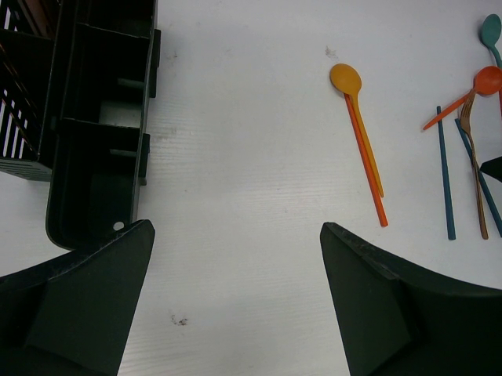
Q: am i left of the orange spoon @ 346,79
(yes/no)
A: Yes
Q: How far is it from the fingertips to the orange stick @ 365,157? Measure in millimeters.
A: 279 mm
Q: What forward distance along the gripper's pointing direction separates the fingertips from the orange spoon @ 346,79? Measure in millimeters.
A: 266 mm
